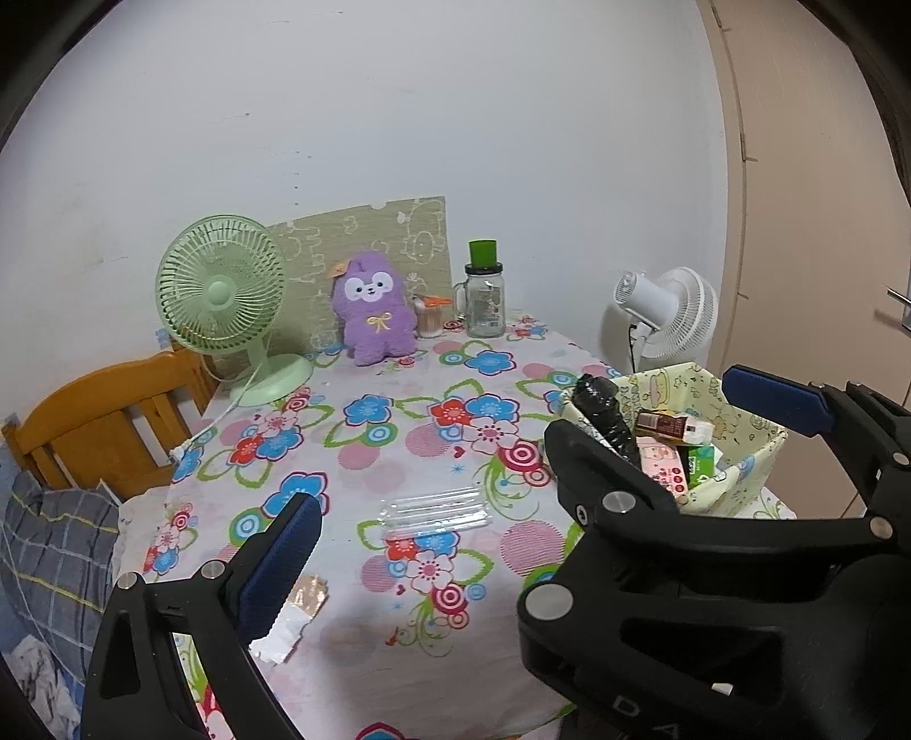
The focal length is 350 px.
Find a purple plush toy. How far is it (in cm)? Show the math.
Pixel: (368, 296)
Edge pixels: (341, 318), (404, 297)
Span in the image = √((404 - 341)² + (318 - 297)²) = 66 px
Real span ≈ 12.3 cm
Distance = focal length × real span / span in the image = 350 × 12.3 / 66 = 65.2 cm
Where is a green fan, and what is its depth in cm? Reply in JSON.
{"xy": [220, 281], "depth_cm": 38.3}
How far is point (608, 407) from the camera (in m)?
0.273
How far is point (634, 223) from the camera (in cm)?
80.8
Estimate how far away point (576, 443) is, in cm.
9.2
